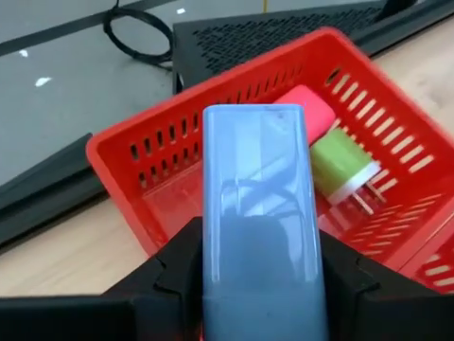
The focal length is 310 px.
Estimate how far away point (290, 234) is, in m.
0.072
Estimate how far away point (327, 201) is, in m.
0.188
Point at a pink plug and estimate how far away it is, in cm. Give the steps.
Position in the image: (320, 116)
Edges: (290, 90), (324, 132)
Span in the image = sqrt((324 - 290)^2 + (132 - 90)^2) = 54 px
Real span: about 3.2 cm
Distance from the camera = focal length * real span / span in the image = 310 * 3.2 / 54 = 18.4 cm
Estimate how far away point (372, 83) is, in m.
0.166
